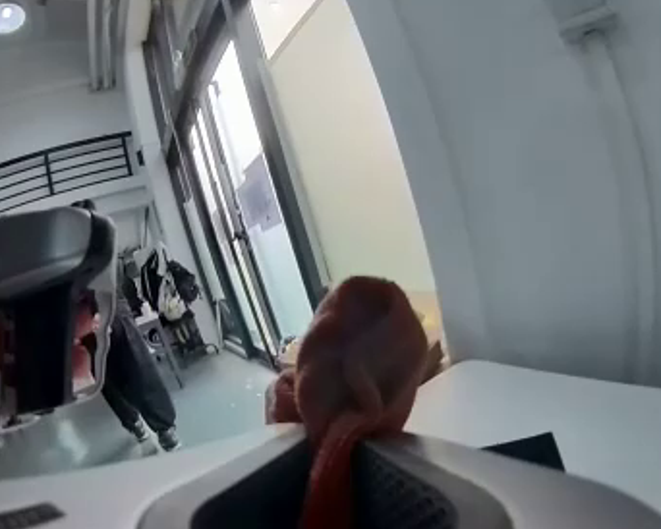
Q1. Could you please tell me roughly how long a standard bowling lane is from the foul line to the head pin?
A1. It is about 18.3 metres, or 60 feet, long.

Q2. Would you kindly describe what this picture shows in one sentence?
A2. A gripper holds a soft-looking reddish-brown item near a white surface, in a bright room with tall doors and a person standing in the background.

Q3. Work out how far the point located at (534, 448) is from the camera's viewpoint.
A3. 0.15 m.

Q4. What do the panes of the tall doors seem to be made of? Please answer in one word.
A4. Glass

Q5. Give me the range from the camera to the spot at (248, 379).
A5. 2.28 m.

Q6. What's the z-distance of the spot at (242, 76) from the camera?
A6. 1.37 m.

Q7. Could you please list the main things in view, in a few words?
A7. Gripper, reddish-brown item, white surface, person's legs, glass doors, railing, bags

